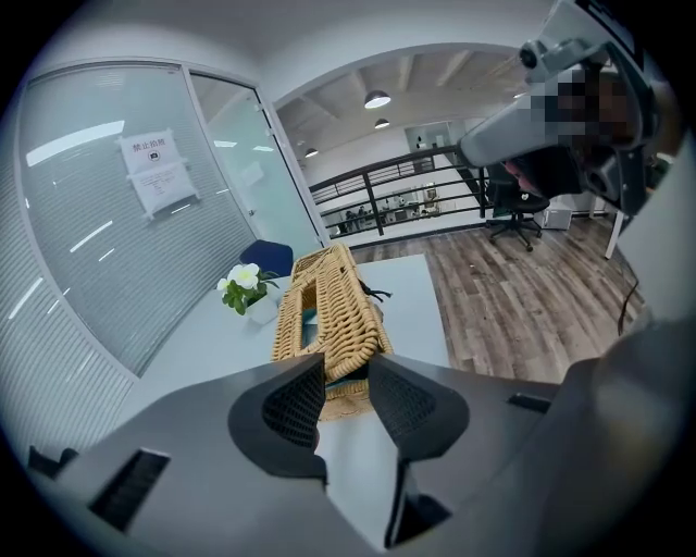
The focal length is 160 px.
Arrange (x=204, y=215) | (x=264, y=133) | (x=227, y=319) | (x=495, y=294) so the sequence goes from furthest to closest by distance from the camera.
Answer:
(x=264, y=133), (x=495, y=294), (x=204, y=215), (x=227, y=319)

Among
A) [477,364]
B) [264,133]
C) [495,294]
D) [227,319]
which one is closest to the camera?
[227,319]

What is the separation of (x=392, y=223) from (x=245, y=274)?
90.03 inches

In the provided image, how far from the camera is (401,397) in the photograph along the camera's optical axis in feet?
0.221

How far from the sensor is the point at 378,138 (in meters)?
3.994

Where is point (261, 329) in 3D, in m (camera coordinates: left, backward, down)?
(0.202, -0.354, 0.127)

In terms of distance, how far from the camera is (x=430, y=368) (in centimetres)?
6.7

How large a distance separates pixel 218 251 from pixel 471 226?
2501mm

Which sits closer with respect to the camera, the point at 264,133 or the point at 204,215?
the point at 204,215

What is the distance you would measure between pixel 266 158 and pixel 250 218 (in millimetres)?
1072

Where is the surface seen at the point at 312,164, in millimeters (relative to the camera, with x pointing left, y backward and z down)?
(1111, -4683, -3609)

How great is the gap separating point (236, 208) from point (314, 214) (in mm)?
1107

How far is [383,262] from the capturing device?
40.8cm

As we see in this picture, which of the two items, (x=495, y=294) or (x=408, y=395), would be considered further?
(x=495, y=294)

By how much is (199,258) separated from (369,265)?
918 mm

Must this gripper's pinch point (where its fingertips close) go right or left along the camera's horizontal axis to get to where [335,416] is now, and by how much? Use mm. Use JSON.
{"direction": "left", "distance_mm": 21}

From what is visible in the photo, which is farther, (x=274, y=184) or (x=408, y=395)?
(x=274, y=184)

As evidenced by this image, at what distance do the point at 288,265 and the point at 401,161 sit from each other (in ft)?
6.156

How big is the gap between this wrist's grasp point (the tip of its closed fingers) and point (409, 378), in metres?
0.051

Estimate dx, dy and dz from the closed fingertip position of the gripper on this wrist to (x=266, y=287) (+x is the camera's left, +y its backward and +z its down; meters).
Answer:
(0.187, -0.236, -0.027)

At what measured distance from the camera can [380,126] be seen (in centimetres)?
375.9

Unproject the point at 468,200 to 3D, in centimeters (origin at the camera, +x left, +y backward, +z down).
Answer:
(-172.7, -191.0, -107.3)

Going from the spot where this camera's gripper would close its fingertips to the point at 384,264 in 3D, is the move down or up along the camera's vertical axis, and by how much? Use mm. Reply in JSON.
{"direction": "up", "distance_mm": 80}

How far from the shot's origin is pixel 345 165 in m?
4.603

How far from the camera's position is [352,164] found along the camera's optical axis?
179.37 inches

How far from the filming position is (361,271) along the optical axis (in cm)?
40.9

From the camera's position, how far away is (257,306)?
334 millimetres
